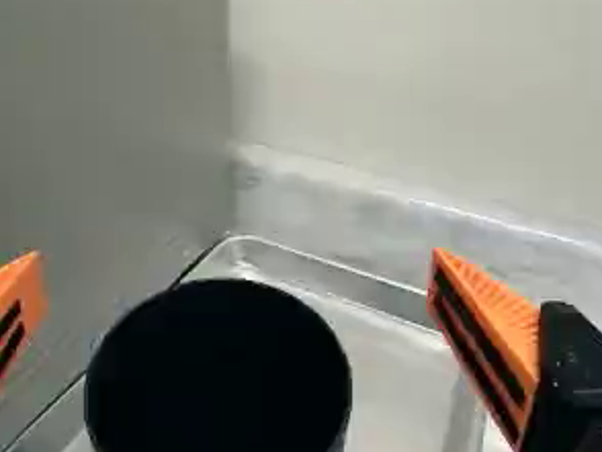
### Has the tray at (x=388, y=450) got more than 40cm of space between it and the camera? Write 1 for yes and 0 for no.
0

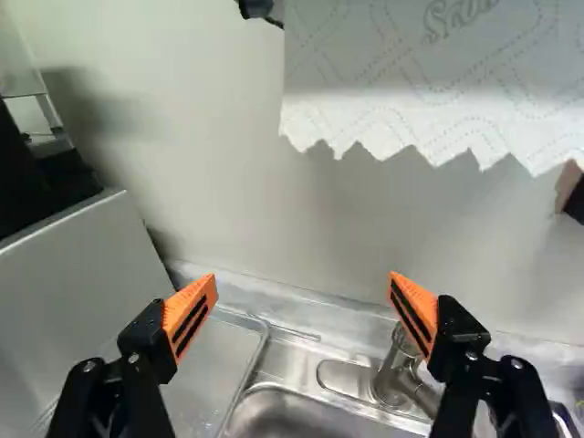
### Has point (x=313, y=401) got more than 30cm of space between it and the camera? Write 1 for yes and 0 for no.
1

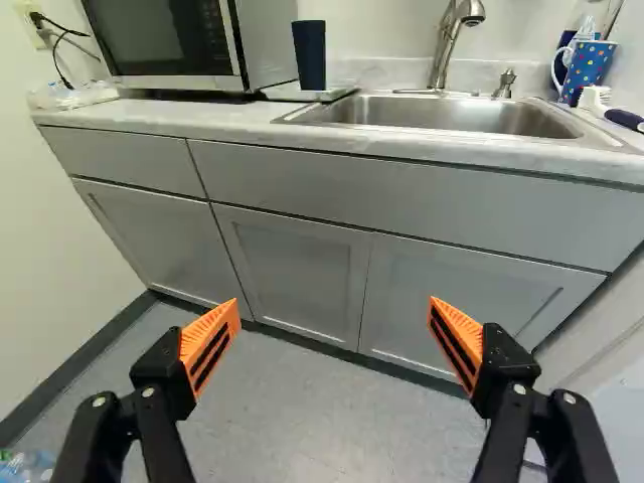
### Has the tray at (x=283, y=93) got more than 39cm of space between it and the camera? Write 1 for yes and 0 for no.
1

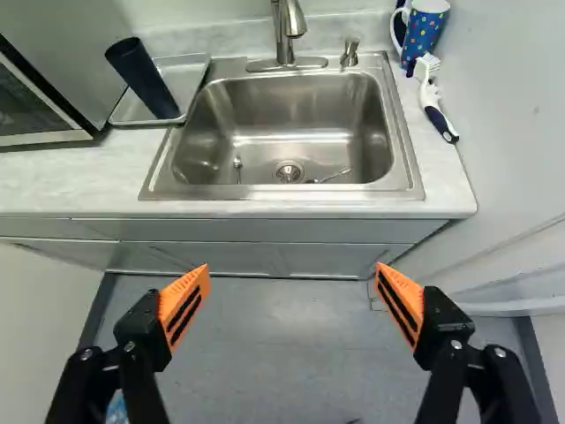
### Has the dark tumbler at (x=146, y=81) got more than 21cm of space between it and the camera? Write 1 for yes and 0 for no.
1

